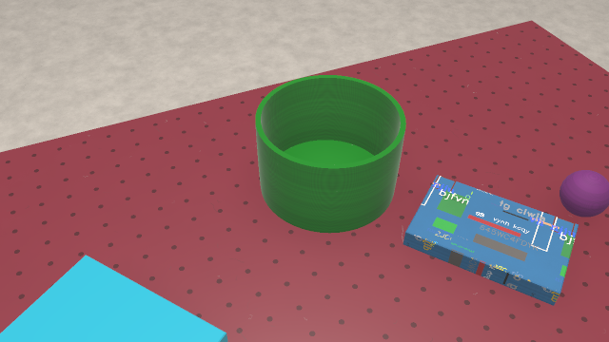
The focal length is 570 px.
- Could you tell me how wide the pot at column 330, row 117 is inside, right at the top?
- 12.2 cm
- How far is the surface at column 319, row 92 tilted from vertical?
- 0°
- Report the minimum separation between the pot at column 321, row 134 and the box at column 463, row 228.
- 2.8 cm
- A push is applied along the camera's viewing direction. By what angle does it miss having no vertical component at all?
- 43°
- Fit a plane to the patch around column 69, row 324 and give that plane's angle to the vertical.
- 90°
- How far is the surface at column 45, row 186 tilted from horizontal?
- 0°
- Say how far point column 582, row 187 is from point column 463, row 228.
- 11.3 cm
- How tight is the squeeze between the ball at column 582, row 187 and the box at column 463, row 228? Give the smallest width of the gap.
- 1.6 cm
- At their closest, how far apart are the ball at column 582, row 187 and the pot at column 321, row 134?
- 14.8 cm
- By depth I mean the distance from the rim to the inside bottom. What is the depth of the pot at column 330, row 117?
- 7.7 cm
